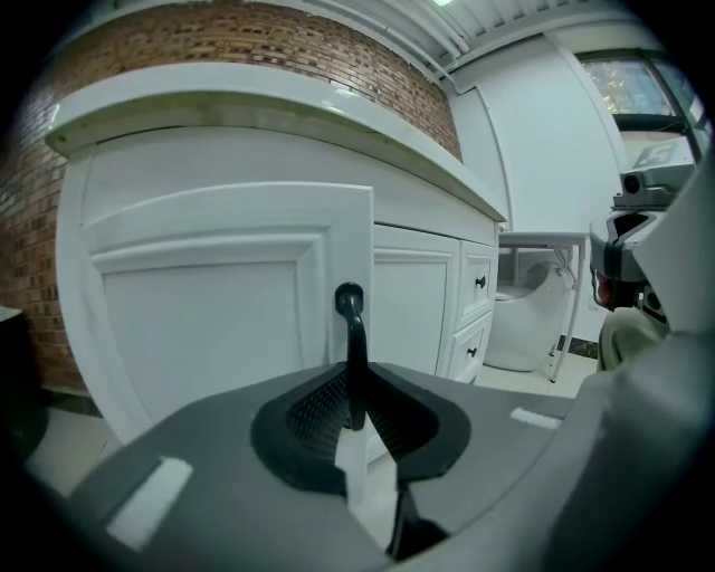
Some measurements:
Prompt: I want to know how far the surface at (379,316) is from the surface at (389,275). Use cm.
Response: About 6 cm.

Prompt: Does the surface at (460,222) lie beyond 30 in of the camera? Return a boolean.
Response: False

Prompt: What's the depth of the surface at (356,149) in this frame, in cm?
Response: About 18 cm.

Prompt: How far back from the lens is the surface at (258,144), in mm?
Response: About 127 mm.

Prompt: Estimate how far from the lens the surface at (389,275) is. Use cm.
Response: About 24 cm.

